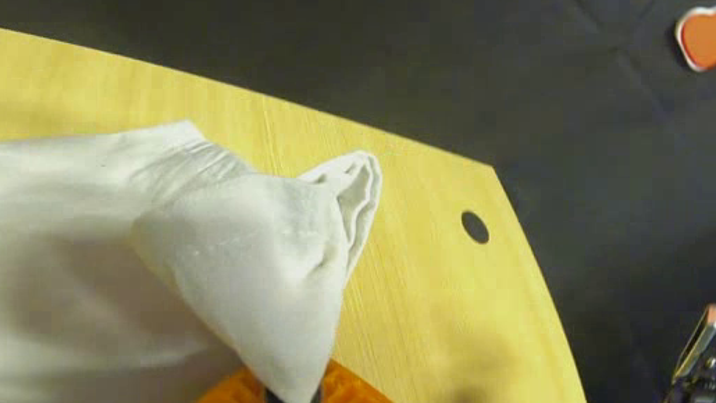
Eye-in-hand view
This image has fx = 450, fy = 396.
camera range to the spot at column 415, row 330 - 0.350 metres.
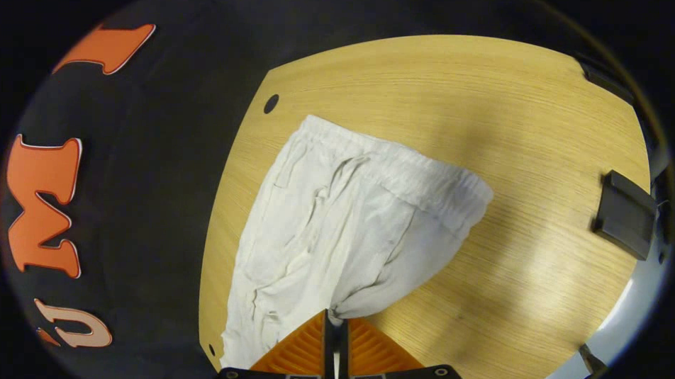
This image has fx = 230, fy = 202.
camera range to the table at column 515, row 289 - 0.125 metres.
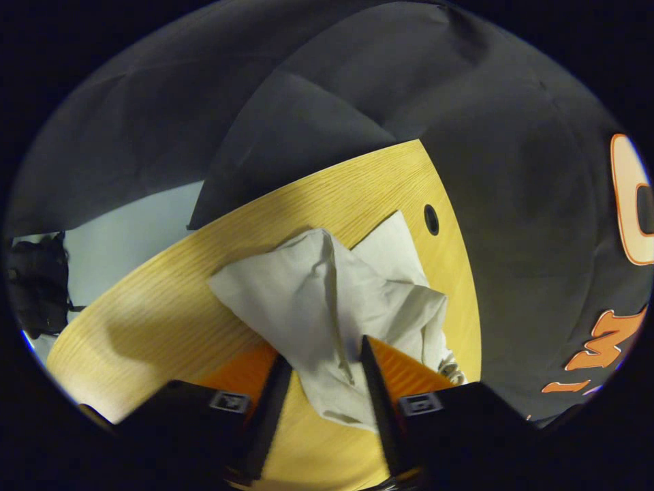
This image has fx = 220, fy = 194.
camera range to the white trousers at column 330, row 299 - 0.136 metres.
